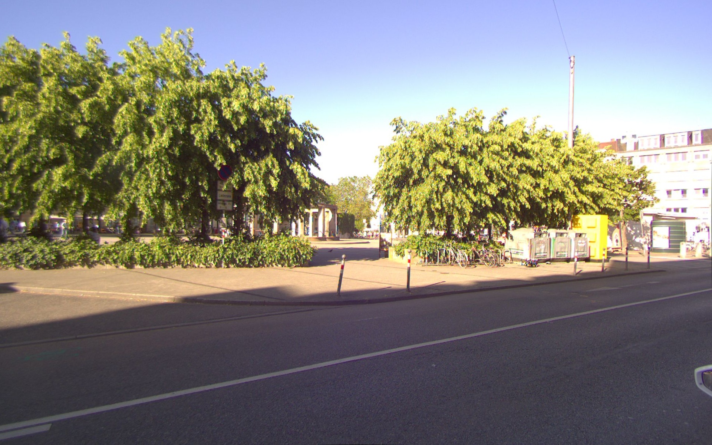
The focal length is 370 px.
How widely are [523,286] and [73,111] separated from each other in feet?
48.5

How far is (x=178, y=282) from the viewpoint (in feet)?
31.9

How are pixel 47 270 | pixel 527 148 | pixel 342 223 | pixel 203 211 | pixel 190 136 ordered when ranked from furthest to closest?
pixel 342 223
pixel 527 148
pixel 203 211
pixel 190 136
pixel 47 270

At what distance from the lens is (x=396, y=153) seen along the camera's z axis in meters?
16.4

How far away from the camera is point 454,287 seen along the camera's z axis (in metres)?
9.95

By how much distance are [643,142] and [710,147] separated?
926 cm

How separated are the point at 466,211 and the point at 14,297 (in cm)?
1448

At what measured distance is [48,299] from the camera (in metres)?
7.68

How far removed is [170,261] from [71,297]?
520 centimetres

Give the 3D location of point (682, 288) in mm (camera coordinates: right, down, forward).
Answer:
(8778, 1639, 9888)

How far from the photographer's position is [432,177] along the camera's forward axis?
1561 centimetres

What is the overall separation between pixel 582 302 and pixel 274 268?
9204 millimetres

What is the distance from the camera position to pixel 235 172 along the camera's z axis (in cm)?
1303

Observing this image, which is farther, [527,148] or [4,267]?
[527,148]

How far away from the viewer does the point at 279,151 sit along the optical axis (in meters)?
14.1

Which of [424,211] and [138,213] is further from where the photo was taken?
[424,211]

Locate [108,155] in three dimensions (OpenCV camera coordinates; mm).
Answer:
(-8289, -2199, 12094)

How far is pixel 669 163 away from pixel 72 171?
84.5 m

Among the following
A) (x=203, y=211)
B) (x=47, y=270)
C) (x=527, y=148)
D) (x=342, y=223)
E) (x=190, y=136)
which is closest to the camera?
(x=47, y=270)

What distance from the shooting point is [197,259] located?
13221 millimetres

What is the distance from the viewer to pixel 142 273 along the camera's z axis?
11.0 meters

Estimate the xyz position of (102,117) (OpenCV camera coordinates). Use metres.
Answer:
(-8.08, -3.26, 11.52)

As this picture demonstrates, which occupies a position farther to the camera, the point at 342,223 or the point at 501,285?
the point at 342,223
